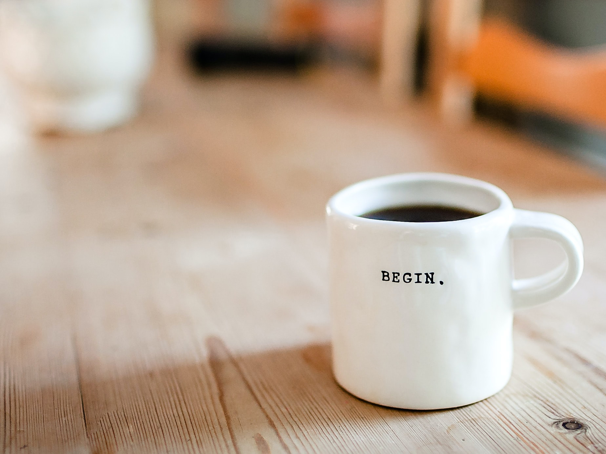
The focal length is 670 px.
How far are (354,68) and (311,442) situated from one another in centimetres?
146

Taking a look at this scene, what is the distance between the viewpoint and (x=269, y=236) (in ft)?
2.16

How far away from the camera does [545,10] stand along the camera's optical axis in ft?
3.45

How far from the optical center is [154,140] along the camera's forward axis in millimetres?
1075

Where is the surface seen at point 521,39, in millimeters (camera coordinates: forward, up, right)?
(1009, 288, 335)

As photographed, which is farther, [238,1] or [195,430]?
[238,1]

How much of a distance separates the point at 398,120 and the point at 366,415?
2.83ft

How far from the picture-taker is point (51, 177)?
89cm

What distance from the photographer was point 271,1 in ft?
6.80

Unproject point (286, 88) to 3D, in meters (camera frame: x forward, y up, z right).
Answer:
(1.48, 0.31, -0.04)

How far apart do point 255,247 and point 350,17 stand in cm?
119

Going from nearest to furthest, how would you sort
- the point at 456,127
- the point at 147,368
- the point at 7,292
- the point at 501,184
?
the point at 147,368, the point at 7,292, the point at 501,184, the point at 456,127

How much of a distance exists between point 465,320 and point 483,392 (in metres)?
0.05

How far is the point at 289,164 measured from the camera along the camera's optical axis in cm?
93

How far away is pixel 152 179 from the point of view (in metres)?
0.87

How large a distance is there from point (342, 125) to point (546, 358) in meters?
0.77

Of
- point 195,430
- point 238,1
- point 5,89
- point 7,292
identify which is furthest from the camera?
point 238,1

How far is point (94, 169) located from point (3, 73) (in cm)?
44

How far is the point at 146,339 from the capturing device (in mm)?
468

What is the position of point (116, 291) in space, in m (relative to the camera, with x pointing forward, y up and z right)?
(0.55, -0.05, -0.15)

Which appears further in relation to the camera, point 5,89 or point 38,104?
point 5,89

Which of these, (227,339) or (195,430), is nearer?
(195,430)

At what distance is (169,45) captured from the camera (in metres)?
2.19
